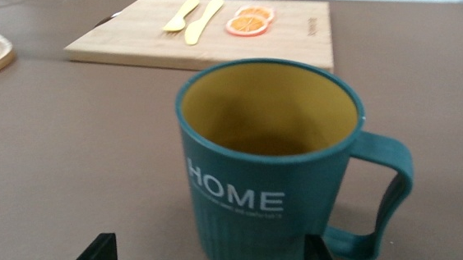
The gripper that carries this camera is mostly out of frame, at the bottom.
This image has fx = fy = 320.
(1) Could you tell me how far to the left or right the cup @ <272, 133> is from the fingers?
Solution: 3.5 centimetres right.
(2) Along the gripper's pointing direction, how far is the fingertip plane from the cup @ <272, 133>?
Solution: 3.1 centimetres.
